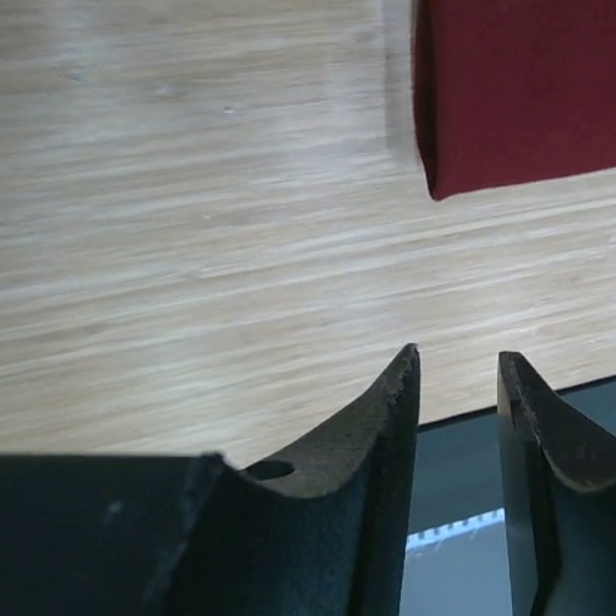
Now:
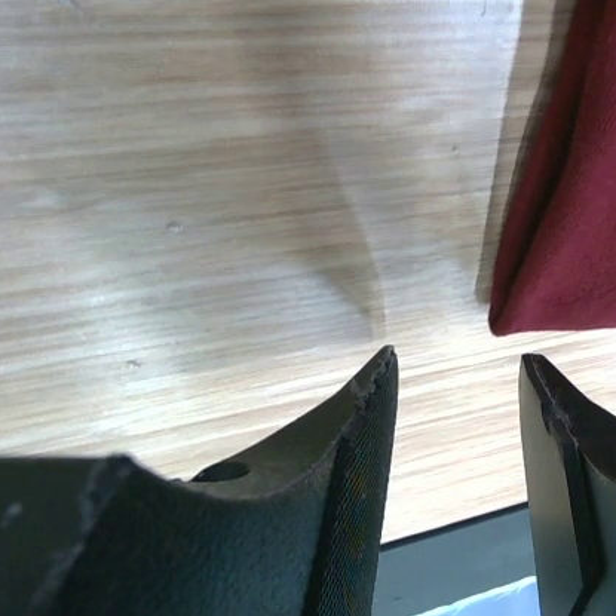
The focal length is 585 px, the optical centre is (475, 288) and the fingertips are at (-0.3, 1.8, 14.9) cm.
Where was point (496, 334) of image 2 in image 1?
[439, 200]
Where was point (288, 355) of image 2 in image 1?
[303, 216]
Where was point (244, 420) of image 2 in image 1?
[278, 274]
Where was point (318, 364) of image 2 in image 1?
[324, 225]
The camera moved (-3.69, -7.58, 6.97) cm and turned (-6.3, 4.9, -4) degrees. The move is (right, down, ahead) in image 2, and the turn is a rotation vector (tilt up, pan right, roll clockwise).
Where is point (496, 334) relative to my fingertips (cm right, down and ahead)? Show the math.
In image 1: (439, 200)
Lens distortion: small
With the camera's turn undone = (439, 200) rotated by (6.3, -4.9, 4) degrees = (396, 128)
Shift in y = 128 - 334 = -206 px
Pixels from centre = 128 - 288 = -160 px
Depth = (focal length * move down - pixels from centre * move ahead) / shift = (585 * (-7.58) - (-160) * 6.97) / (-206) = (-4434.3 - (-1115.2)) / (-206) = -3319.1 / (-206) = 16.1 cm
Right of the camera = (x - centre x) * depth / focal length = (496 - 475) * 16.1 / 585 = 0.6 cm
Down from the camera = (y - centre y) * depth / focal length = (334 - 288) * 16.1 / 585 = 1.3 cm
From the fingertips = (right, down, depth) - fingertips = (0.6, 1.3, 16.1) - (-0.3, 1.8, 14.9) = (0.9, -0.5, 1.2) cm
Would the fingertips close on that exact spot? maybe
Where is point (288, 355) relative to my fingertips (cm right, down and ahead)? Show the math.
In image 1: (303, 216)
Lens distortion: small
With the camera's turn undone = (303, 216) rotated by (6.3, -4.9, 4) degrees = (251, 132)
Shift in y = 132 - 355 = -223 px
Pixels from centre = 132 - 288 = -156 px
Depth = (focal length * move down - pixels from centre * move ahead) / shift = (585 * (-7.58) - (-156) * 6.97) / (-223) = (-4434.3 - (-1087.32)) / (-223) = -3346.98 / (-223) = 15.0 cm
Right of the camera = (x - centre x) * depth / focal length = (288 - 475) * 15.0 / 585 = -4.8 cm
Down from the camera = (y - centre y) * depth / focal length = (355 - 288) * 15.0 / 585 = 1.7 cm
From the fingertips = (right, down, depth) - fingertips = (-4.8, 1.7, 15.0) - (-0.3, 1.8, 14.9) = (-4.5, -0.1, 0.1) cm
Would the fingertips close on that exact spot? maybe
